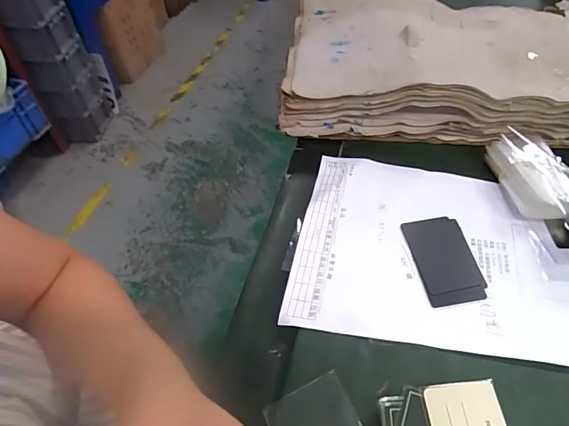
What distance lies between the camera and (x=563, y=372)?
29.4 centimetres

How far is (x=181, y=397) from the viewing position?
0.251 metres

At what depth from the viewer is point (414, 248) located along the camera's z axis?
0.384 m

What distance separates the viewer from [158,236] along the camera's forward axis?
1.419 metres

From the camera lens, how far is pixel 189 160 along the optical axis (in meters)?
1.647

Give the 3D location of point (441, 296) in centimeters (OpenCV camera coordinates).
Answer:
(14.0, 7.5, 34.7)

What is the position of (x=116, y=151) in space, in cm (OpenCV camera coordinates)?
(-60.8, -22.9, 167.8)

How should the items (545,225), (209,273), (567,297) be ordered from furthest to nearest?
(209,273) > (545,225) > (567,297)

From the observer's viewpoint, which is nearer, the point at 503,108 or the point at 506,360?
the point at 506,360

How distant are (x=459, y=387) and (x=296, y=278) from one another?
0.160 meters

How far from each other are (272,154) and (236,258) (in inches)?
20.67

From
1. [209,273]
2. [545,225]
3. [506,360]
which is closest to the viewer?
[506,360]

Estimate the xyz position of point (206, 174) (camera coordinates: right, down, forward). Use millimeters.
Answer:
(-273, -141, 1589)

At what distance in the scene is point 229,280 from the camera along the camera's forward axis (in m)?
1.296

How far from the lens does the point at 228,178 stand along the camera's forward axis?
5.192 ft

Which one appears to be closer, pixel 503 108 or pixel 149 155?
pixel 503 108

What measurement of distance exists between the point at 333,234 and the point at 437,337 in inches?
5.26

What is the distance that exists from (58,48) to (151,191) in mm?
515

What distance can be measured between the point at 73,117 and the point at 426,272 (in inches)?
63.49

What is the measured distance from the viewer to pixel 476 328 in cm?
32.7

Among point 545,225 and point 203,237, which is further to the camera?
point 203,237

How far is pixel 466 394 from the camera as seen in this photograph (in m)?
0.277
